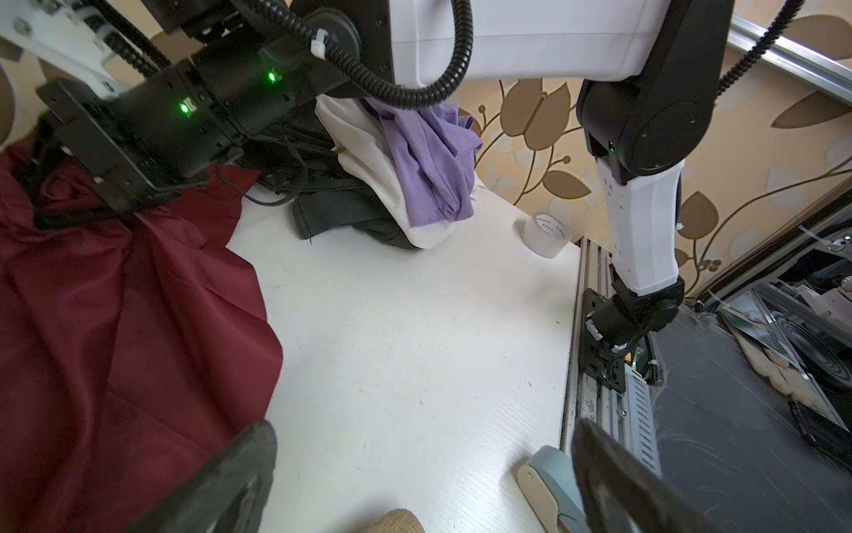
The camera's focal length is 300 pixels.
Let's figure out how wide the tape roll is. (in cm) Approx. 8.5 cm.
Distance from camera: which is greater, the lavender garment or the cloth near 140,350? The lavender garment.
